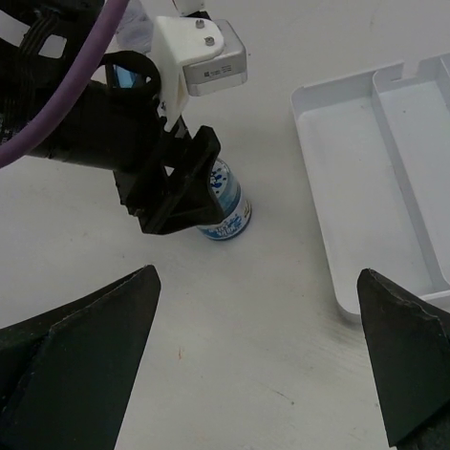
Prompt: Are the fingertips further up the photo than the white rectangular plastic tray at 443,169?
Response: no

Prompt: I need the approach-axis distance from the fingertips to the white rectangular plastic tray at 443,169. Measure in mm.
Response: 223 millimetres

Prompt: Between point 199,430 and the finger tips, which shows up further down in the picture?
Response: point 199,430

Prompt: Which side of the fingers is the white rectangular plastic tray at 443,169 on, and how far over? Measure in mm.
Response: 185 millimetres right

